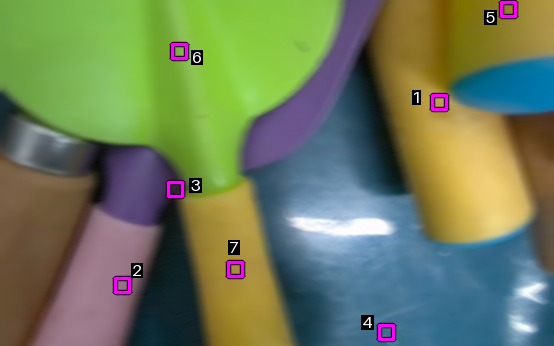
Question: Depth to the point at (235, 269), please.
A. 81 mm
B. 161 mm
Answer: A

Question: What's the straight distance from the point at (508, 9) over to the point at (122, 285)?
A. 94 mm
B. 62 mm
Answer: A

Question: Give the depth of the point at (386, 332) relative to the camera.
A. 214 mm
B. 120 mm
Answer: B

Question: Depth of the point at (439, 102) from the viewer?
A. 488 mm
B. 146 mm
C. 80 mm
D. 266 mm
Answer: C

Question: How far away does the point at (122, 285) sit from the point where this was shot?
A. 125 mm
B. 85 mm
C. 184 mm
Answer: B

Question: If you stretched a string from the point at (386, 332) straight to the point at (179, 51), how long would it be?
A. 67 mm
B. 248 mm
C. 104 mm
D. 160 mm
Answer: C

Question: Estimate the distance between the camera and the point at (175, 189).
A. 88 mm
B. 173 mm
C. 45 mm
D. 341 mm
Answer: A

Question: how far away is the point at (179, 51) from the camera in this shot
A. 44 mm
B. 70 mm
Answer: B

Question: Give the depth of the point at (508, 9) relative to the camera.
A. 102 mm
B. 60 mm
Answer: B

